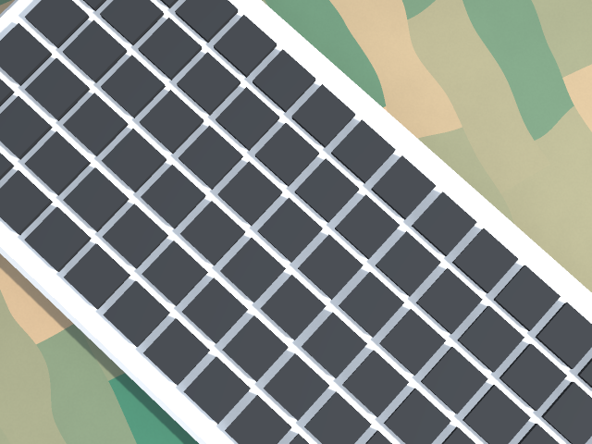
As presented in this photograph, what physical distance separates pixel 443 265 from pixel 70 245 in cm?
12.9

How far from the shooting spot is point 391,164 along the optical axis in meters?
0.32

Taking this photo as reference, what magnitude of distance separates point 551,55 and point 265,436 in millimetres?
176

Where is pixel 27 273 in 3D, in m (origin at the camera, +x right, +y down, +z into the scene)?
(-0.093, 0.018, 0.317)

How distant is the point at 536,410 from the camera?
1.013 feet

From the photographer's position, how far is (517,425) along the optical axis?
1.010 ft

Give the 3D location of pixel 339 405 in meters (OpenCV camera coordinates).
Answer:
(0.015, 0.062, 0.308)

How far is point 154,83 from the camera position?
12.76 inches

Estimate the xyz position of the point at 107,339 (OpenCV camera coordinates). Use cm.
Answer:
(-6.5, 4.0, 31.4)

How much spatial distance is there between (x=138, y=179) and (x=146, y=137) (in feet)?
0.05

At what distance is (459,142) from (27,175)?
0.16 m

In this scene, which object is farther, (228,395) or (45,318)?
(45,318)

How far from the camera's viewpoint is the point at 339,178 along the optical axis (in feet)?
1.05

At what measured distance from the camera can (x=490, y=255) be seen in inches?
12.45

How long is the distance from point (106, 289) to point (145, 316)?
0.02 metres

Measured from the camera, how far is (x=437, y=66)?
0.34m

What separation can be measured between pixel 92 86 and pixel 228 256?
0.08 metres

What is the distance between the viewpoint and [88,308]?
316 mm

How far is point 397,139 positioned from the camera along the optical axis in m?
0.33
